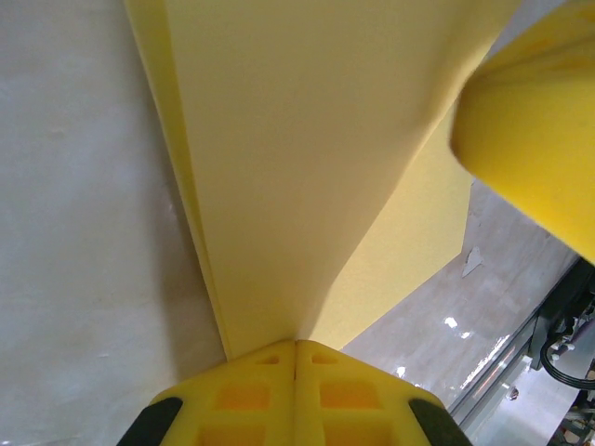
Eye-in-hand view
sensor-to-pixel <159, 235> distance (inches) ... 2.4
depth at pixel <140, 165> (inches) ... 2.2
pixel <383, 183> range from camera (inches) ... 3.4
